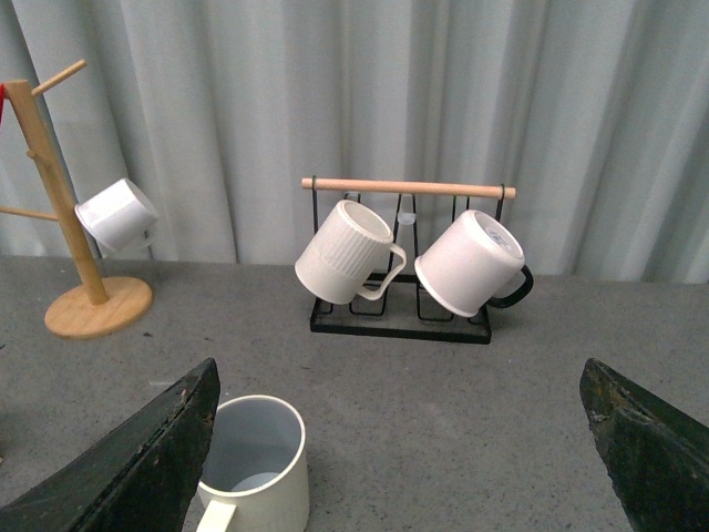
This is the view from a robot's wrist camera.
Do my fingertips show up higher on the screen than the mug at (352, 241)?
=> no
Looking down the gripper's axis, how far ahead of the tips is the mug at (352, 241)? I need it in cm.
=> 35.0
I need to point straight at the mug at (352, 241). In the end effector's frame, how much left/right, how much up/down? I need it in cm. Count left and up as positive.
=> [+1.2, -13.9]
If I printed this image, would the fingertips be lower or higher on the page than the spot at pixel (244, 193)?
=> lower
